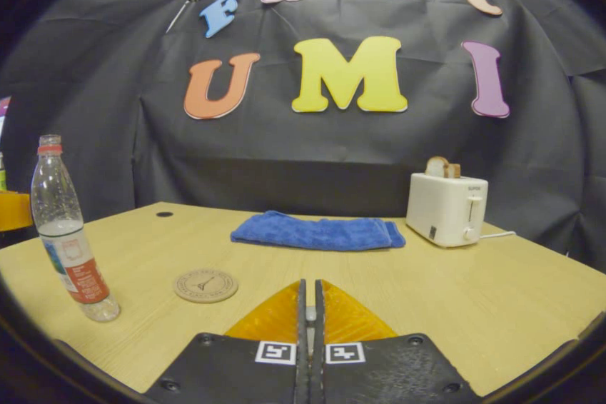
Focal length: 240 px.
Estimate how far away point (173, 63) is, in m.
0.777
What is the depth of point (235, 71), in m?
0.759
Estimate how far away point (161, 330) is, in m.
0.172
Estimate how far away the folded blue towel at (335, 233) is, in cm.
55.6
